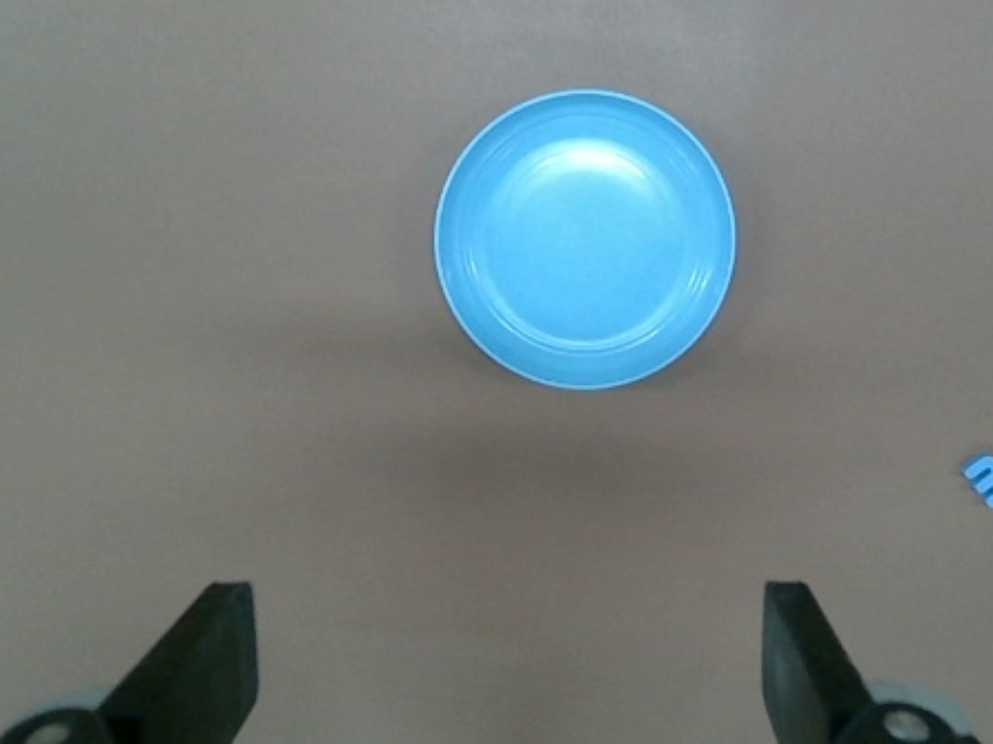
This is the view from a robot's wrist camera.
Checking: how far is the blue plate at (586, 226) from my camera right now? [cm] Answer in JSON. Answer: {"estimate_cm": 57.9}
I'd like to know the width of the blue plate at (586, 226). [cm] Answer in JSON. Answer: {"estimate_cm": 19.6}
